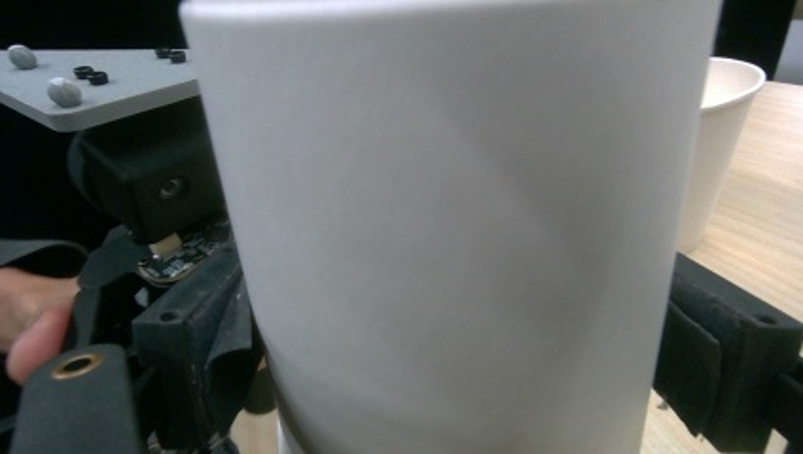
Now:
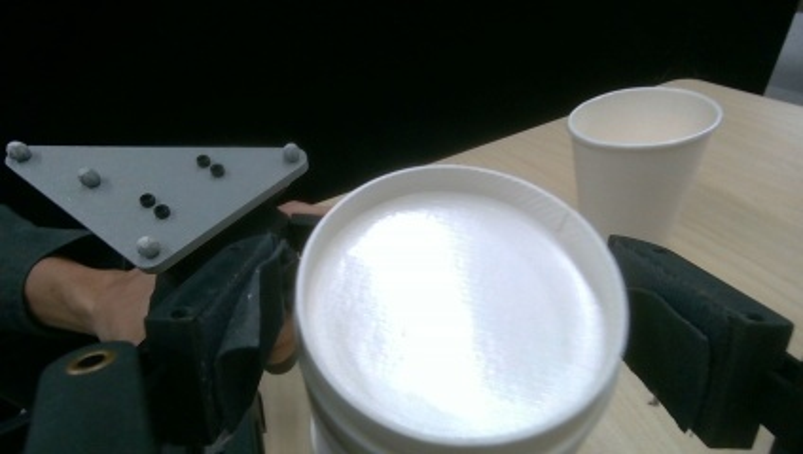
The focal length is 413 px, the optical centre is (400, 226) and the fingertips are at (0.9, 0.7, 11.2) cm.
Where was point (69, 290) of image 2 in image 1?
[17, 298]
